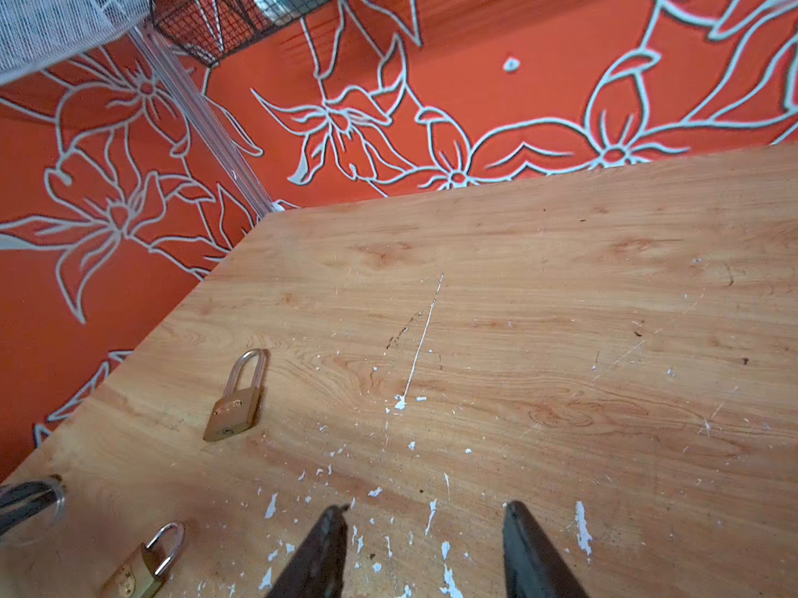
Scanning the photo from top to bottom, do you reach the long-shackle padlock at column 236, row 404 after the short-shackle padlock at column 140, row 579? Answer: no
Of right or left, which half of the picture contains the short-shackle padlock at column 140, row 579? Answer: left
